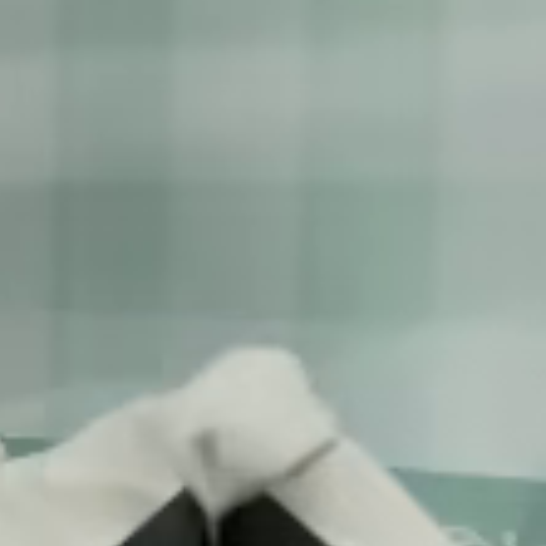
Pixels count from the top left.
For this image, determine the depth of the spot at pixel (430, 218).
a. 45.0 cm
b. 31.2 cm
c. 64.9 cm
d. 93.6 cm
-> b
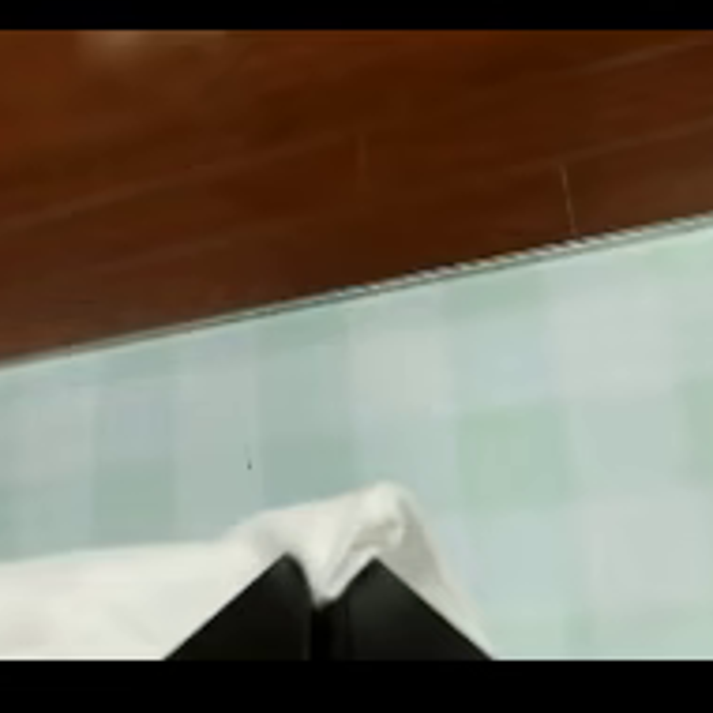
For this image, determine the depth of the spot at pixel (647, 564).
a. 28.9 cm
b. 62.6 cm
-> a
